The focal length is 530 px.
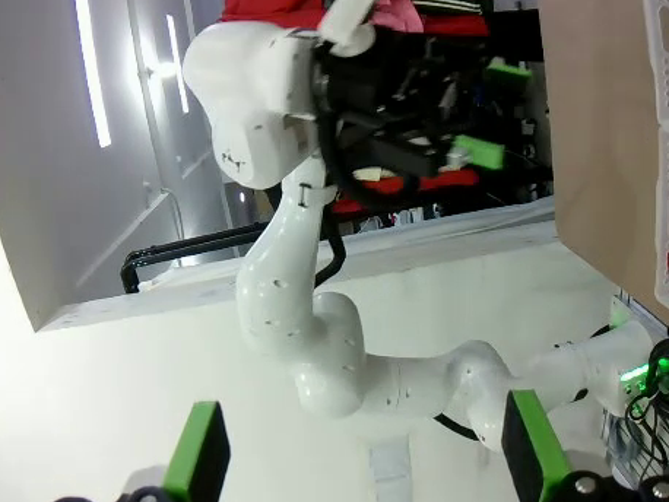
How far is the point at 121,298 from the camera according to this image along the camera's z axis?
2151 millimetres

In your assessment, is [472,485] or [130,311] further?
[472,485]

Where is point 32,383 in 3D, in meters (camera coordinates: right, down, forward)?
(-1.324, 0.572, 2.016)

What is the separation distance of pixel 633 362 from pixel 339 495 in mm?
1757

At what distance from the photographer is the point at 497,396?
0.843 metres

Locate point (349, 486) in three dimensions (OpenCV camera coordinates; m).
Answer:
(0.062, 1.074, 2.259)

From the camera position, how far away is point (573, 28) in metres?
0.743

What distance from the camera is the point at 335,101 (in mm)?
430

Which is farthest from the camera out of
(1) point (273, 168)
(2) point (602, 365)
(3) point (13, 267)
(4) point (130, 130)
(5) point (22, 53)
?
(4) point (130, 130)

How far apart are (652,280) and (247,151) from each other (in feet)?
1.925

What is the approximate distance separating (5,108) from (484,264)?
6.898 ft

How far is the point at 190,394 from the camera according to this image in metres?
2.043

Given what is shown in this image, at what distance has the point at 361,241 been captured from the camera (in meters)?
2.335

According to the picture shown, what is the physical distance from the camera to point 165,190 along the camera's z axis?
403.6 centimetres

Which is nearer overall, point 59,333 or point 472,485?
point 59,333

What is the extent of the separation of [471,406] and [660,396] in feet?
1.177

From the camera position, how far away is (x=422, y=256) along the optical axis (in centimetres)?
206.4

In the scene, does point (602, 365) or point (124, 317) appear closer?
point (602, 365)

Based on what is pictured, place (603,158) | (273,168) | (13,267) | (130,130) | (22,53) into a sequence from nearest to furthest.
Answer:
(273,168)
(603,158)
(13,267)
(22,53)
(130,130)

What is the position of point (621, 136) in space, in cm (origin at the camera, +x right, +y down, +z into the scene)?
(42.1, -17.0, 69.1)

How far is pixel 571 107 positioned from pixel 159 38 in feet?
14.152

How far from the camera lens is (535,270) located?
6.627 ft

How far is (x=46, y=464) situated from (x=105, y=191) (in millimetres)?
1600
